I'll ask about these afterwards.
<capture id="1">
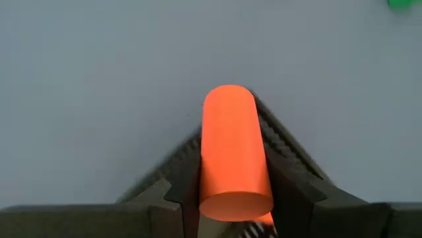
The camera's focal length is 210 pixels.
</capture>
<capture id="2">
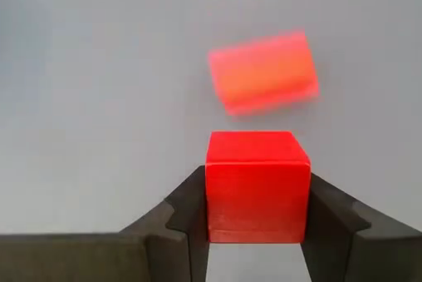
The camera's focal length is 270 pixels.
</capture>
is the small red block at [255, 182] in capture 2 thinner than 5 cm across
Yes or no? yes
